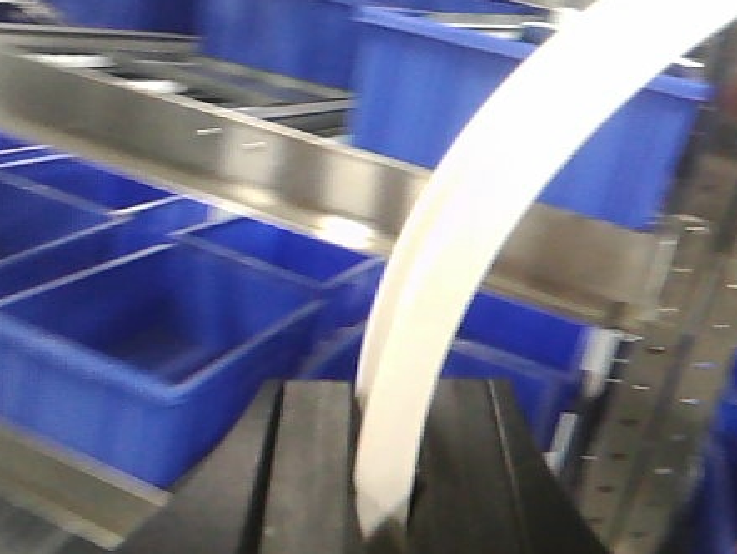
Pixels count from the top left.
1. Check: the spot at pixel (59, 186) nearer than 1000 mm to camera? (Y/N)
N
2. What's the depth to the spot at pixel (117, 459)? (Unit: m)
roughly 1.231 m
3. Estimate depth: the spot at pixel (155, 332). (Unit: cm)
roughly 168.2 cm
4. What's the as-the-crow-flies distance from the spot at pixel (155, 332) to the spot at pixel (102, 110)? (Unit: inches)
roughly 30.1 in
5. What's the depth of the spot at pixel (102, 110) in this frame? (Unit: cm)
roughly 98.8 cm
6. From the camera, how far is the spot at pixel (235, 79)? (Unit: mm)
roughly 1374 mm
